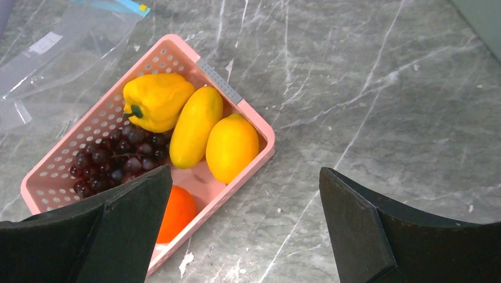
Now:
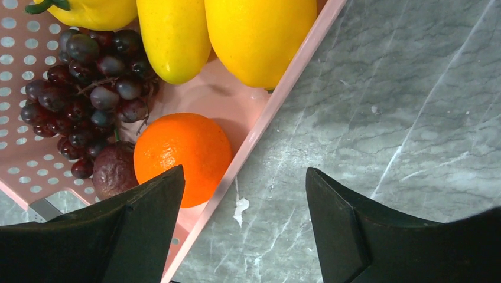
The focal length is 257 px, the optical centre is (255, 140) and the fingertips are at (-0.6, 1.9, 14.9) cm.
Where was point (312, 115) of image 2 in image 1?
[247, 206]
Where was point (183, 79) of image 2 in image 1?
[184, 167]
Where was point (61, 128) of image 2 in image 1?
[90, 173]
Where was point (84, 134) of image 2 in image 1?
[102, 181]
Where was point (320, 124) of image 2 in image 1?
[250, 212]
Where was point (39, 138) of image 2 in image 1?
[64, 177]
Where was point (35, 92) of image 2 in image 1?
[91, 149]
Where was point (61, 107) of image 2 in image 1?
[101, 162]
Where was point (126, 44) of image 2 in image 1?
[158, 140]
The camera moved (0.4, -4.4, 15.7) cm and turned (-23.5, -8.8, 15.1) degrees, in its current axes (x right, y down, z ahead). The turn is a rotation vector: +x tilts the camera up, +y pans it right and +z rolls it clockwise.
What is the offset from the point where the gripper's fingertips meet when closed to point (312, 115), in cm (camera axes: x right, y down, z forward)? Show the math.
Same point in image 1: (247, 206)
Lens distortion: small
Corrected for the turn = (247, 206) rotated by (23.5, 8.8, -15.1) degrees = (290, 94)
Disparity in x = 290 − 312 = -22 px
Pixels from centre = 290 − 255 = 35 px
Depth = (focal length × move right − pixels from centre × move ahead) / disparity = (257 × 0.4 − 35 × 15.7) / (-22) = (102.8 − 549.5) / (-22) = -446.7 / (-22) = 20.3 cm
Right of the camera = (x − centre x) × depth / focal length = (312 − 255) × 20.3 / 257 = 4.5 cm
Down from the camera = (y − centre y) × depth / focal length = (115 − 140) × 20.3 / 257 = -2.0 cm
Offset = (right, down, depth) − fingertips = (4.5, -2.0, 20.3) − (-0.6, 1.9, 14.9) = (5.1, -3.9, 5.4) cm
If I closed now, would that point be between the fingertips? no
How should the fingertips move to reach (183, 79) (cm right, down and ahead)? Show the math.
Same point in image 1: (184, 167)
Lens distortion: small
Corrected for the turn = (184, 167) rotated by (23.5, 8.8, -15.1) degrees = (219, 74)
Disparity in x = 219 − 183 = 36 px
Pixels from centre = 219 − 255 = -36 px
Depth = (focal length × move right − pixels from centre × move ahead) / disparity = (257 × 0.4 − (-36) × 15.7) / 36 = (102.8 − (-565.2)) / 36 = 668 / 36 = 18.6 cm
Right of the camera = (x − centre x) × depth / focal length = (183 − 255) × 18.6 / 257 = -5.2 cm
Down from the camera = (y − centre y) × depth / focal length = (79 − 140) × 18.6 / 257 = -4.4 cm
Offset = (right, down, depth) − fingertips = (-5.2, -4.4, 18.6) − (-0.6, 1.9, 14.9) = (-4.6, -6.3, 3.7) cm
If I closed now, would that point be between the fingertips? no
